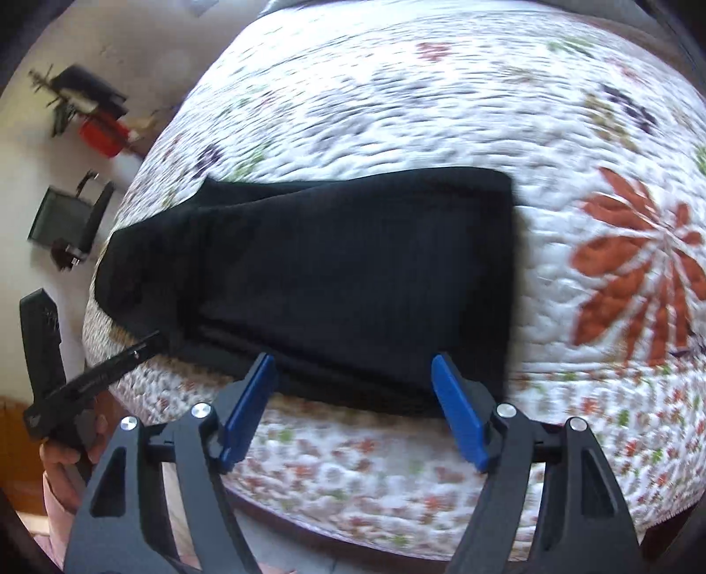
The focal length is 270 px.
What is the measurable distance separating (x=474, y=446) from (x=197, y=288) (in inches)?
10.80

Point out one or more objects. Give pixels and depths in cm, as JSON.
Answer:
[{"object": "single white quilt", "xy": [397, 97], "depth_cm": 23.9}]

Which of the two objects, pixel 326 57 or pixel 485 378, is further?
pixel 326 57

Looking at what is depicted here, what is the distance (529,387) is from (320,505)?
17.2cm

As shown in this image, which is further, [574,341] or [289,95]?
[289,95]

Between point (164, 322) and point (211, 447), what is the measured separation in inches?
10.63

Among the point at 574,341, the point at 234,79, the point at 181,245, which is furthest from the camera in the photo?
the point at 234,79

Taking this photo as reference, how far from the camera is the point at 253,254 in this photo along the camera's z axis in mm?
222

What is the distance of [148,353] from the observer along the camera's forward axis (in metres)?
0.184

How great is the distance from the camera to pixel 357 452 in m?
0.163

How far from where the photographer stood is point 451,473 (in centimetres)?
13.6

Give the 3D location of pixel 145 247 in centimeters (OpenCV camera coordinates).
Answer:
(-28.0, -5.7, 27.9)

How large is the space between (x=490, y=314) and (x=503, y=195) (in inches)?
2.99

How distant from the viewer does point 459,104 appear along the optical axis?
0.673ft

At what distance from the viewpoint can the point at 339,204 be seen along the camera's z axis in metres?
0.185

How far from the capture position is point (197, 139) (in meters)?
0.419

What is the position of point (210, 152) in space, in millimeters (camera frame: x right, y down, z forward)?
(-244, -231, 366)

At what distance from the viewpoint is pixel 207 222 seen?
0.808 ft
